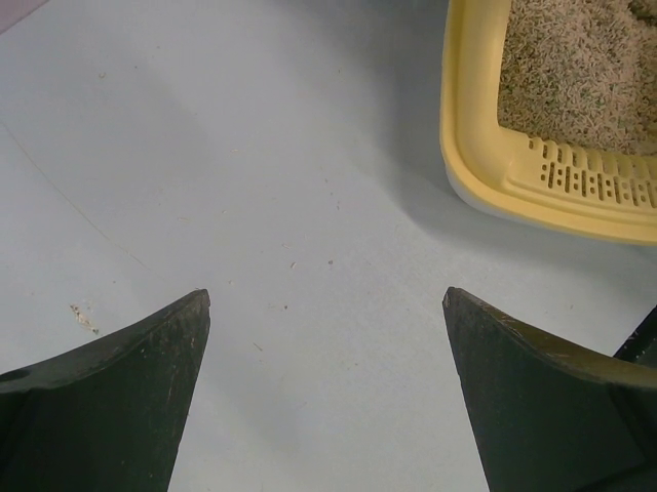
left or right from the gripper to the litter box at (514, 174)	right
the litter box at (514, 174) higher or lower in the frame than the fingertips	higher
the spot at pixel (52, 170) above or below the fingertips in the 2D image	above
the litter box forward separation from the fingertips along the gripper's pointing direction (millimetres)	155
